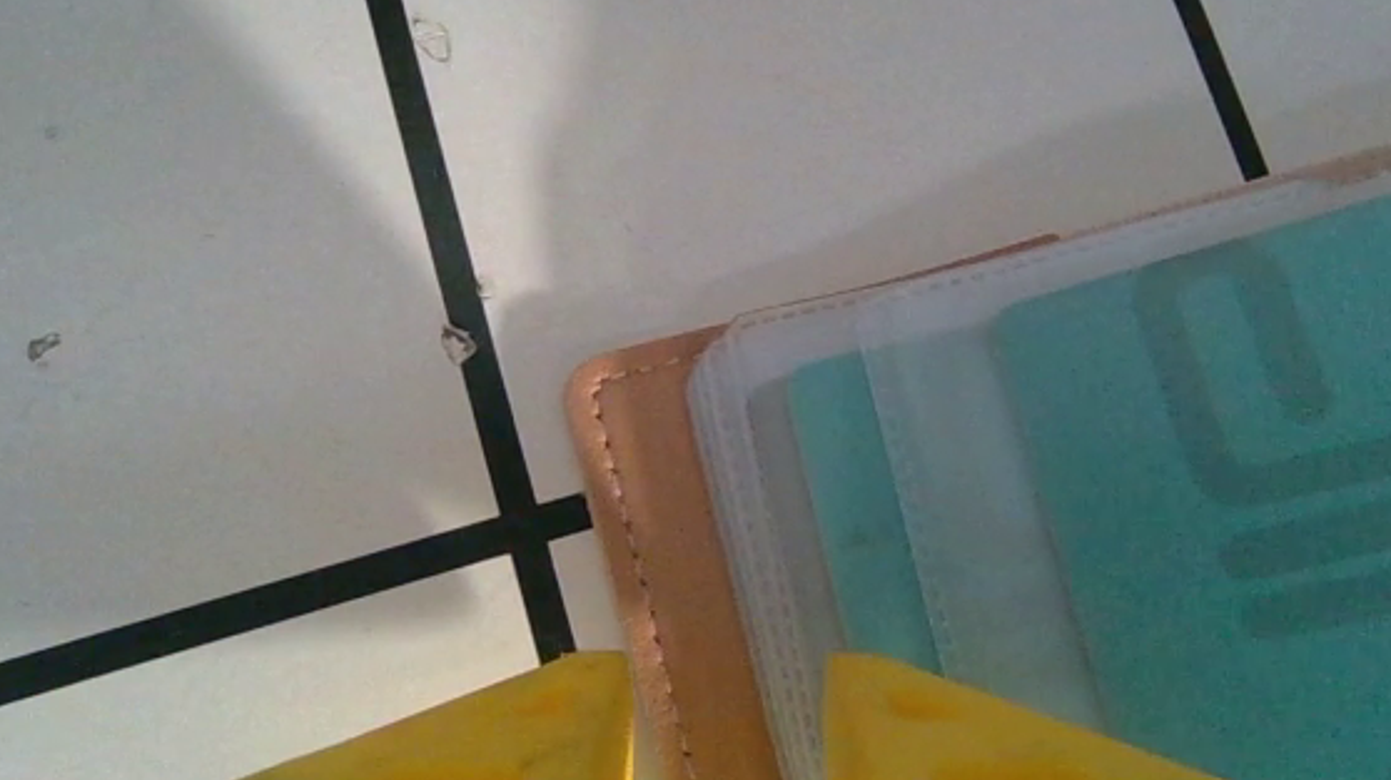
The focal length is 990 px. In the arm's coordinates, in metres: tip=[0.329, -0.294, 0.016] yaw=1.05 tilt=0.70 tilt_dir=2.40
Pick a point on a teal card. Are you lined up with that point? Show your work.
Teal card: pixel (1262, 492)
Where the gripper would land if it went straight down: (708, 693)
Gap right in the picture ≈ 0.067 m
Gap up in the picture ≈ 0.021 m
Picture right, in the arm's axes = (cos(yaw), sin(yaw)) = (cos(1.05), sin(1.05)) = (0.498, 0.867)
Picture up, in the arm's axes = (-sin(yaw), cos(yaw)) = (-0.867, 0.498)
Move = gap right × picture right + gap up × picture up = 0.067 × (0.498, 0.867) + 0.021 × (-0.867, 0.498) = (0.015, 0.069) m
New position = tip + move = (0.329, -0.294) + (0.015, 0.069) = (0.344, -0.225) m
Distance to move = √(0.015² + 0.069²) = 0.071 m
Lined up (within 0.02 m)? 0.071 ≥ 0.02, so no
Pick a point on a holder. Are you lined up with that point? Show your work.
Holder: pixel (666, 591)
Where the gripper would land if it went straight down: (708, 693)
Gap right in the picture ≈ -0.005 m
Gap up in the picture ≈ 0.010 m
Picture right, in the arm's axes = (cos(yaw), sin(yaw)) = (cos(1.05), sin(1.05)) = (0.498, 0.867)
Picture up, in the arm's axes = (-sin(yaw), cos(yaw)) = (-0.867, 0.498)
Move = gap right × picture right + gap up × picture up = -0.005 × (0.498, 0.867) + 0.010 × (-0.867, 0.498) = (-0.011, 0.001) m
New position = tip + move = (0.329, -0.294) + (-0.011, 0.001) = (0.318, -0.293) m
Distance to move = √((-0.011)² + 0.001²) = 0.011 m
Lined up (within 0.02 m)? 0.011 < 0.02, so yes
